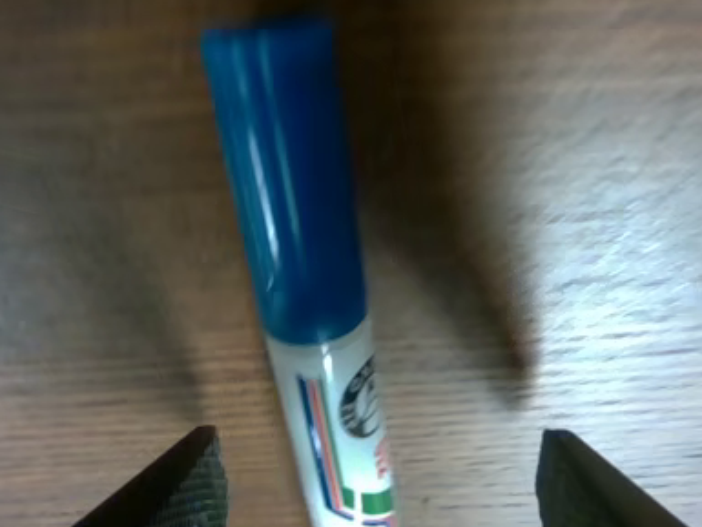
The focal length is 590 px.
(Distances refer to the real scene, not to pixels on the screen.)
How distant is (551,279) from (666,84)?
1.27 inches

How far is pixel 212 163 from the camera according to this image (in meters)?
0.08

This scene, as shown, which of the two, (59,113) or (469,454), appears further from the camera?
(469,454)

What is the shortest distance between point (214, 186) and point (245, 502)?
0.07 meters

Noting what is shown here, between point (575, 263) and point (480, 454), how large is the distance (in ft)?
0.14

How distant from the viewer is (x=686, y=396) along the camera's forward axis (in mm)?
102

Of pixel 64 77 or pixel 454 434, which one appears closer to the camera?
pixel 64 77

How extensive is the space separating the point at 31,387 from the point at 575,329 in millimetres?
91

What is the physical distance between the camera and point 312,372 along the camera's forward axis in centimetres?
8.0

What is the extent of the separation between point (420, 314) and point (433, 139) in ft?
0.10

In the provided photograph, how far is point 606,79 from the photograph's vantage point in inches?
2.92

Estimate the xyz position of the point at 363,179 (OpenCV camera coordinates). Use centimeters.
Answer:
(0.2, -1.2, 8.2)

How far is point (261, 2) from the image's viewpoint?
70 millimetres

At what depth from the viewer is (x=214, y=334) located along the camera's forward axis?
9.7 centimetres

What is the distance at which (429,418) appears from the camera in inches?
4.17

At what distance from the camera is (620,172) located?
3.18 inches

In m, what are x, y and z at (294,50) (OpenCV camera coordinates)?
(-0.006, -0.022, 0.061)

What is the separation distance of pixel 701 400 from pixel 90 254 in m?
0.10

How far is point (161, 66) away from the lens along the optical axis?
2.94 inches

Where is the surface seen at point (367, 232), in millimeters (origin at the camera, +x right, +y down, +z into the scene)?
(3, -5, 86)

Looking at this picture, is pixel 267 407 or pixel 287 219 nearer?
pixel 287 219
